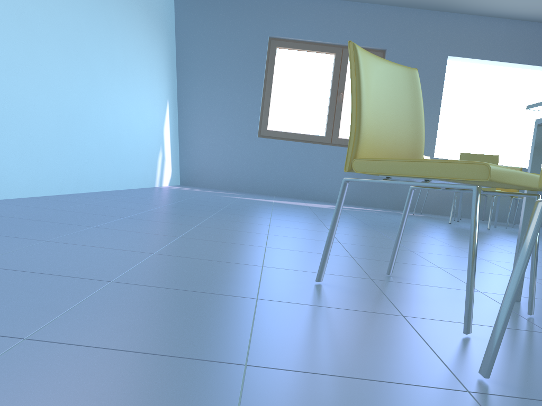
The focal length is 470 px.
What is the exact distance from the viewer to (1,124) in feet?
7.80

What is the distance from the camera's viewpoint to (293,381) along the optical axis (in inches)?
27.6

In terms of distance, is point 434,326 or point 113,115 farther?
point 113,115

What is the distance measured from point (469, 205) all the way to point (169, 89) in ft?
13.0

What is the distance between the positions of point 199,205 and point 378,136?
86.7 inches

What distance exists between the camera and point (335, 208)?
1323 mm

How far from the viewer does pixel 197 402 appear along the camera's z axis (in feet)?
2.00

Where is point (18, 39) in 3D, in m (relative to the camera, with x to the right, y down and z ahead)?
(-1.31, -0.85, 2.43)

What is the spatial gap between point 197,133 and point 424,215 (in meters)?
2.92

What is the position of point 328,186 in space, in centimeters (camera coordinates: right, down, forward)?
(73, -20, 594)

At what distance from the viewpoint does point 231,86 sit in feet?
19.3

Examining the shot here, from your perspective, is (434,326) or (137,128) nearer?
(434,326)

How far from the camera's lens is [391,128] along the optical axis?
55.6 inches

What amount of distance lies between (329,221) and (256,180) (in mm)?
2691

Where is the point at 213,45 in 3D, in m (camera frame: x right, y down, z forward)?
(-0.72, -1.96, 5.85)

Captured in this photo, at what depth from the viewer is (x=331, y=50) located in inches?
232

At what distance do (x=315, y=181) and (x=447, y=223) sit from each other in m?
1.85

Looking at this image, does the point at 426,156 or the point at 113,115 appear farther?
the point at 426,156

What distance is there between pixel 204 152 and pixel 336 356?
17.4 ft

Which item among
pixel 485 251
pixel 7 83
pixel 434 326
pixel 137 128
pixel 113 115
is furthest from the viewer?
pixel 137 128

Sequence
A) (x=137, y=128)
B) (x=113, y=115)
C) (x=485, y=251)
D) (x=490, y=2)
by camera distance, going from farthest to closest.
1. (x=490, y=2)
2. (x=137, y=128)
3. (x=113, y=115)
4. (x=485, y=251)

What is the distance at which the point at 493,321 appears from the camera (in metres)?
1.17

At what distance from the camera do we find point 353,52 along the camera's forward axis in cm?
132
